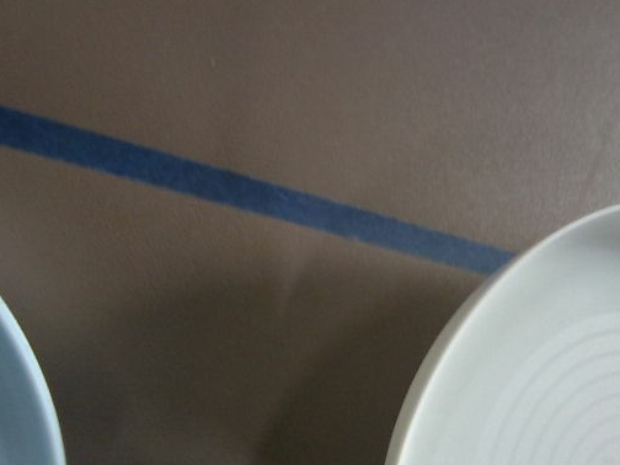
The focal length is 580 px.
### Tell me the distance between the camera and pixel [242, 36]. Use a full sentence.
The image puts pixel [242, 36] at a depth of 7.3 inches.

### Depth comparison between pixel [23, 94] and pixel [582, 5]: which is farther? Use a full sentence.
Between pixel [23, 94] and pixel [582, 5], the object deeper in the scene is pixel [582, 5].

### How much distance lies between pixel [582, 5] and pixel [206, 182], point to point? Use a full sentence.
Pixel [206, 182] lies at a distance from pixel [582, 5] of about 6.4 inches.

